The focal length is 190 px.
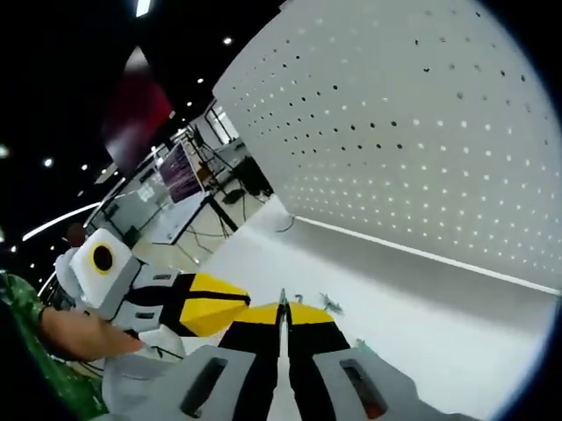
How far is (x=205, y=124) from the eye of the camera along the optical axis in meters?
5.018

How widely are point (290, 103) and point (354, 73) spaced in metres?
0.110

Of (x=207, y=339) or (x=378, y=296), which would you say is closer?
(x=378, y=296)

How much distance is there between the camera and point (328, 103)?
0.594ft

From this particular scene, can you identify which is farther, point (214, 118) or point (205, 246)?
point (214, 118)

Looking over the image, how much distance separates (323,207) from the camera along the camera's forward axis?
35.4cm

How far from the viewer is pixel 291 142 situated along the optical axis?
11.05 inches

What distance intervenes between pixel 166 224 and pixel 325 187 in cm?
75.0

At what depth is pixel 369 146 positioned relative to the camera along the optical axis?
0.188 metres

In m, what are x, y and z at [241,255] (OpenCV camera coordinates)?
(-0.109, 0.101, 0.469)

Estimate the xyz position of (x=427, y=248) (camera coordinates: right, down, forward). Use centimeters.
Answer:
(21.5, 4.7, 21.5)

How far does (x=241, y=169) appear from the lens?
8.352 feet

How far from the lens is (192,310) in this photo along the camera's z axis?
4.17 inches

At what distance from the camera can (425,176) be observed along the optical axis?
0.511ft

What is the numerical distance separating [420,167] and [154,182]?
6.193m

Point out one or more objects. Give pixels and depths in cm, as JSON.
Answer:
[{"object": "white table", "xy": [421, 307], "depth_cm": 17.5}, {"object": "mounting plate", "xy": [421, 149], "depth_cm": 14.0}]

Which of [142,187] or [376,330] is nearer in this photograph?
[376,330]

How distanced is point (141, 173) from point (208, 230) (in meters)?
3.830
